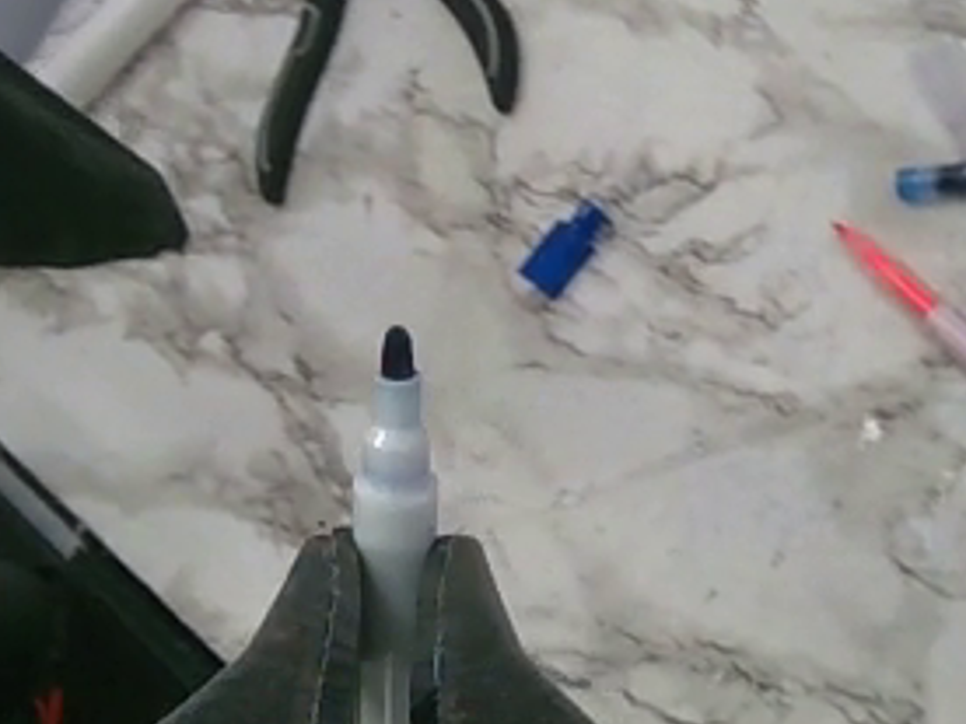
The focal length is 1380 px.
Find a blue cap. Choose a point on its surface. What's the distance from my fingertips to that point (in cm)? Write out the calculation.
Where the fingertips would meet: pixel (412, 571), depth ≈ 14.9 cm
Blue cap: pixel (568, 243), depth ≈ 45.0 cm
Ahead = object depth - fingertip depth = 45.0 - 14.9 = 30.1 cm
Right of the fingertips ≈ 3.9 cm
Down from the fingertips ≈ -6.8 cm
Straight-line distance = √(ahead² + right² + down²) = √(30.1² + 3.9² + (-6.8)²) = 31.1 cm
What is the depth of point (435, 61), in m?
0.524
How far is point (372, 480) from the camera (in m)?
0.136
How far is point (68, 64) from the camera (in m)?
0.619
